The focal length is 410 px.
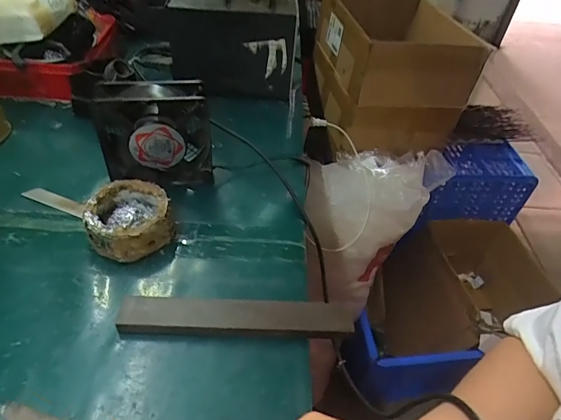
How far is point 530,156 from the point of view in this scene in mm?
2069

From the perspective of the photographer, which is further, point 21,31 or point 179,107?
point 21,31

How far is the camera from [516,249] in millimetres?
1210

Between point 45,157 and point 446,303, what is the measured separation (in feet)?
3.092

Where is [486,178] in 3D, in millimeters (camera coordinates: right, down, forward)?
(550, -83, 1085)

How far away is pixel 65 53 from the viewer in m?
0.582

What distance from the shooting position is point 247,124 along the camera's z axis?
614mm

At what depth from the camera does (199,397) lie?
32.9cm

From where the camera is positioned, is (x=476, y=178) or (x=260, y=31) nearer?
(x=260, y=31)

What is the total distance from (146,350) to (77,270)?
4.62 inches

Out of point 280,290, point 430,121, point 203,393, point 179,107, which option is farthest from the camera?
point 430,121

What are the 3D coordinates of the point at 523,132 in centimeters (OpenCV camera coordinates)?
(74.2, -23.8, 124.2)

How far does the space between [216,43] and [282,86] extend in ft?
0.432

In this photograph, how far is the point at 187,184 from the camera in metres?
0.504

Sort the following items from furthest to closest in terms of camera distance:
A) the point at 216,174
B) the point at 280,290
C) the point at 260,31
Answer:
the point at 260,31 → the point at 216,174 → the point at 280,290

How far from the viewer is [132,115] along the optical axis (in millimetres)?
453

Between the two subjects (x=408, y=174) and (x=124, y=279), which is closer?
(x=124, y=279)

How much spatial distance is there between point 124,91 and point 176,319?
252 millimetres

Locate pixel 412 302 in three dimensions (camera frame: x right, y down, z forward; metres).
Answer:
(0.350, 0.247, 1.081)

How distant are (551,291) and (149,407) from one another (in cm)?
132.8

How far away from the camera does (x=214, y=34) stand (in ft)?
1.817

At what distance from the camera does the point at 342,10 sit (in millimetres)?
900

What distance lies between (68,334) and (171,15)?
1.411 feet
